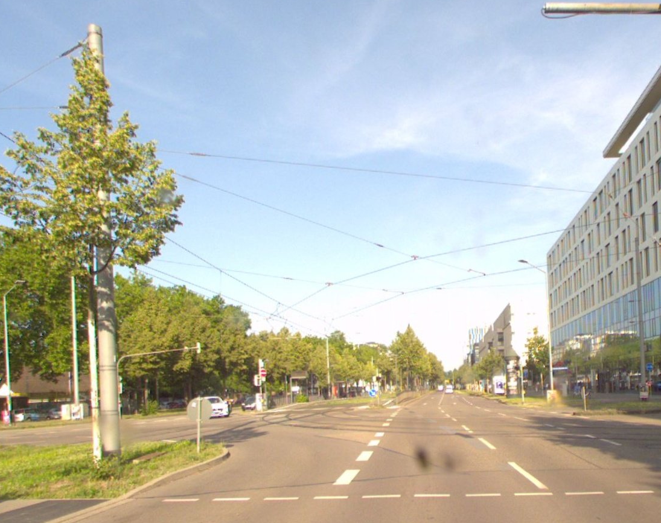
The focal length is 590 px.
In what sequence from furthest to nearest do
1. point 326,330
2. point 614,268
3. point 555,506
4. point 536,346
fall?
1. point 614,268
2. point 536,346
3. point 326,330
4. point 555,506

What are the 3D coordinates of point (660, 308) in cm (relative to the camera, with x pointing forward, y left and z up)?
(4895, -2987, -376)

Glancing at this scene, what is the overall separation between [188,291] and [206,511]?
77.1 metres

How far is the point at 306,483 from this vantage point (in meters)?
9.07

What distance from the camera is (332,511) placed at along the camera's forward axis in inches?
268

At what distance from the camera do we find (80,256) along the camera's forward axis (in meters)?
9.92

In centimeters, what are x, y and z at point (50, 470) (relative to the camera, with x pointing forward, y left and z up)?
(1270, 566, -430)

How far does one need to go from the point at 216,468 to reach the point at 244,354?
68.5 meters

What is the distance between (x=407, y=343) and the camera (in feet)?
212

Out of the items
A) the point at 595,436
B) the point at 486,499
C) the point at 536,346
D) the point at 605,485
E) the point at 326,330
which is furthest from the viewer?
the point at 536,346

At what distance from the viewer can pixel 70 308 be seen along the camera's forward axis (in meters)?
54.6

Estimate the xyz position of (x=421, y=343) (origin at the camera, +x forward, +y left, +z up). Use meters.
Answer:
(74.29, -11.94, -10.24)

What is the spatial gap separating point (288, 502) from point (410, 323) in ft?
224

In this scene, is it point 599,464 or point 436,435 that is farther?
point 436,435

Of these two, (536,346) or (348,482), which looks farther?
(536,346)

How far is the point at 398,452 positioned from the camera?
12627 millimetres

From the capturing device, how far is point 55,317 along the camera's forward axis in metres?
55.2

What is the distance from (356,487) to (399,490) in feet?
2.56

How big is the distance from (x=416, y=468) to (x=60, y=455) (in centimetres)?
1052

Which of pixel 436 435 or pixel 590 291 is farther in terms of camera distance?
pixel 590 291

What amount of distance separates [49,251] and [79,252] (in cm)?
129

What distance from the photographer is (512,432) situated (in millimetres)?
16628

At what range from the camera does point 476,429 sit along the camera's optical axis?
60.4 ft
